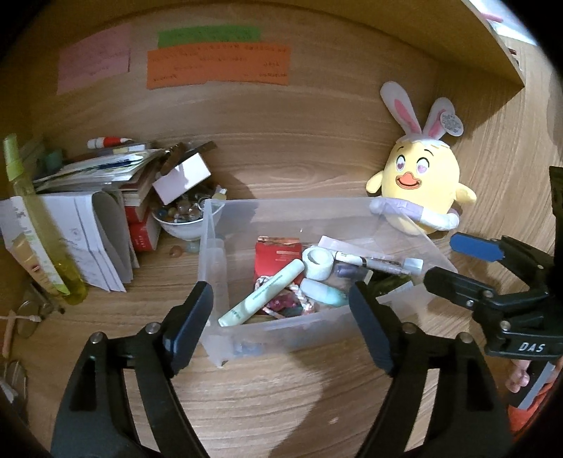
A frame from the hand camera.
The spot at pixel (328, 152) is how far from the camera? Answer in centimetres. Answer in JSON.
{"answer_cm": 35.6}
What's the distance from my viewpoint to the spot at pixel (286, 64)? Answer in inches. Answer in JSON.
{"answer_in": 9.8}
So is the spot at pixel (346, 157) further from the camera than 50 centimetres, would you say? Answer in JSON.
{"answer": false}
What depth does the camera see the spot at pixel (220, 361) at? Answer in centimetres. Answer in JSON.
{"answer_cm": 16.1}
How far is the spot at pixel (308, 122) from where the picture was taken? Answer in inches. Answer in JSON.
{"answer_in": 12.4}
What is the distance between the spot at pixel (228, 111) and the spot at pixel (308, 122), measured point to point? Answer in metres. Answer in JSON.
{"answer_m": 0.125}
